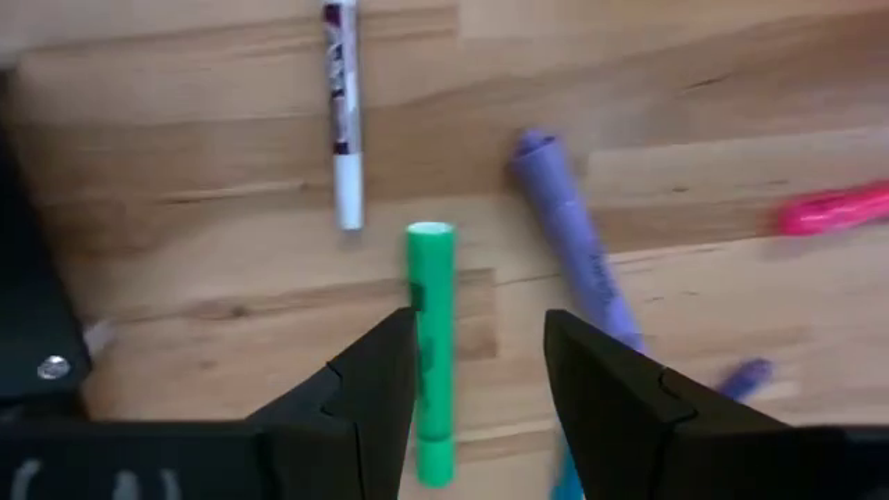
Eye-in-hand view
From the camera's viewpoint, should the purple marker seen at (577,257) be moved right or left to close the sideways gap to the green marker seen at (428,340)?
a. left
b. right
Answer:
a
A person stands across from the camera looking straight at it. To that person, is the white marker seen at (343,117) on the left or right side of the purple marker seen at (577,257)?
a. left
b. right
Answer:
b
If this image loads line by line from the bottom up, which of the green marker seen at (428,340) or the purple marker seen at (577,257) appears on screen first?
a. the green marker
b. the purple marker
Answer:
a
